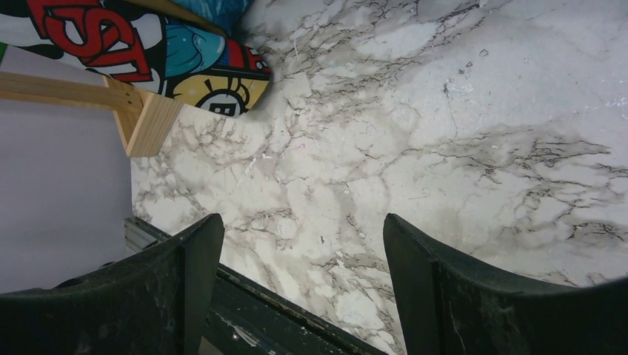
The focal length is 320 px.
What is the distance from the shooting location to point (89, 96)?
58.1 cm

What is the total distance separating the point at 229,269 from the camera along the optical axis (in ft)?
1.600

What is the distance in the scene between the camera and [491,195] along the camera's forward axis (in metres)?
0.238

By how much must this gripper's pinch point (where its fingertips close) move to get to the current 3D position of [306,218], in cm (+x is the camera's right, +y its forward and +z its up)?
(-0.5, 21.9, -2.6)

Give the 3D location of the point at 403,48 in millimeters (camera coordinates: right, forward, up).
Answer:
(75, 274, 113)

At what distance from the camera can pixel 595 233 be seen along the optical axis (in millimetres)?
199

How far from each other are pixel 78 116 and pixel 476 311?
0.841 m

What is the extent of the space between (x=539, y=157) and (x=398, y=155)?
0.345 ft

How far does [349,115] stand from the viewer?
1.042ft

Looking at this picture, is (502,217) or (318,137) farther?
(318,137)

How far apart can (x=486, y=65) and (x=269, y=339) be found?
1.339ft

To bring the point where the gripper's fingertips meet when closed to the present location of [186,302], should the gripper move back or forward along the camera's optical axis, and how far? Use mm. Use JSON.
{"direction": "back", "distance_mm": 43}

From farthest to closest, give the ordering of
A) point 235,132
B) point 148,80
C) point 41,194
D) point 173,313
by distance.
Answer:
point 41,194 > point 235,132 > point 148,80 > point 173,313

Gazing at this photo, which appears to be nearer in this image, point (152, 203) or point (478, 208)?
point (478, 208)

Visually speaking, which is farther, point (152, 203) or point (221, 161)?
point (152, 203)

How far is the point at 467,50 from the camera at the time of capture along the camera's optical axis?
0.788 feet

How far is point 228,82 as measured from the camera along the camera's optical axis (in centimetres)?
34.6

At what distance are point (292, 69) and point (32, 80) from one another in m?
0.477

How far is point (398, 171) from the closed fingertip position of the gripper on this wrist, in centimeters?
16.1

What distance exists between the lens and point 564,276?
212mm

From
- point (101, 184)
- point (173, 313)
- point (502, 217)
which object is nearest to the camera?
point (173, 313)

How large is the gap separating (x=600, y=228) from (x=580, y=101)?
0.081 metres

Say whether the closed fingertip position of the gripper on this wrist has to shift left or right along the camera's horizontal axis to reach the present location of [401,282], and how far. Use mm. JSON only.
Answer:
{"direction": "right", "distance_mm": 37}

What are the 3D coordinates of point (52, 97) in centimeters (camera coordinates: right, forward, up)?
(-44.5, 53.7, 13.8)

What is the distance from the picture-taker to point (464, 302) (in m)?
0.069

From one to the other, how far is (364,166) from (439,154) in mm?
73

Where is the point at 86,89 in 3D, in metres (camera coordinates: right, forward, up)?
(-0.423, 0.584, 0.167)
